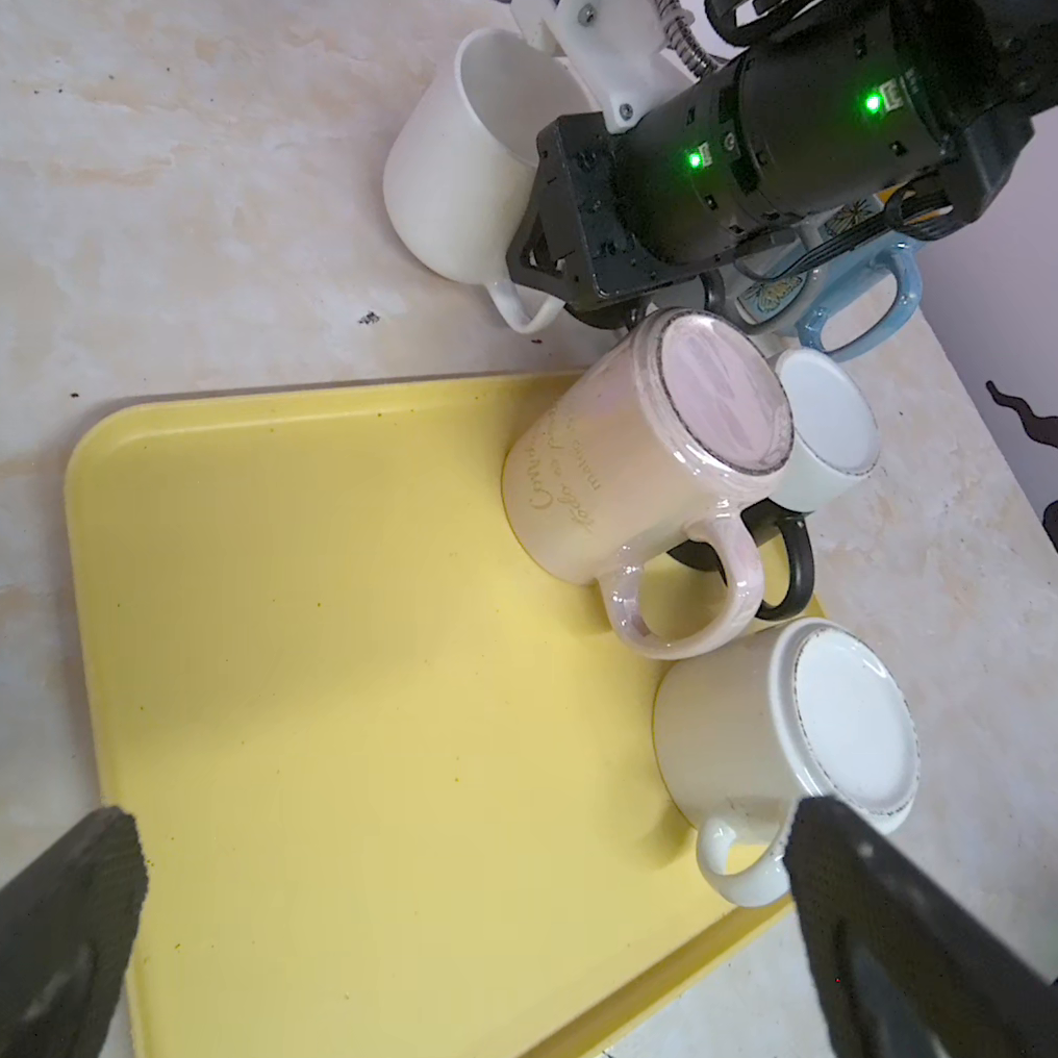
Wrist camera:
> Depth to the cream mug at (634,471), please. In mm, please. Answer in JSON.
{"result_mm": 282}
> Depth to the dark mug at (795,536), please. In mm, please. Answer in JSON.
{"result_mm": 349}
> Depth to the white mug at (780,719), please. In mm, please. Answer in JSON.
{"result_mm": 280}
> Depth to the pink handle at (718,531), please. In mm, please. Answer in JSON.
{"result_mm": 279}
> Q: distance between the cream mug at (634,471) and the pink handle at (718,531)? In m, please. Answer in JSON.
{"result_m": 0.040}
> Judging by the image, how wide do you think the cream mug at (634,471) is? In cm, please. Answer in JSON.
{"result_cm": 12.4}
